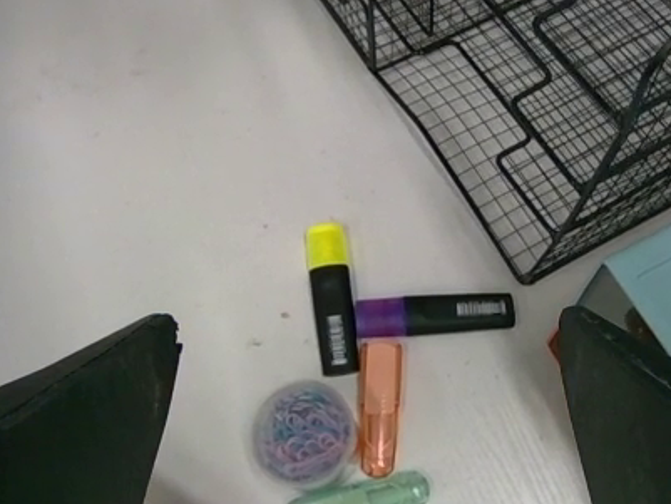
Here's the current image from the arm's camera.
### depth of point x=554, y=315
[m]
About 0.433 m.

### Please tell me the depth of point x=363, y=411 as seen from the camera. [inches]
Approximately 16.3 in.

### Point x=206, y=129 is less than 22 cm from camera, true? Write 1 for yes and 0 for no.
0

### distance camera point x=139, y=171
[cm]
51.4 cm.

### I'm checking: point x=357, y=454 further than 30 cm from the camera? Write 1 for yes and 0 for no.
1

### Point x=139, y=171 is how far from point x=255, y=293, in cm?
It comes to 13.9 cm.

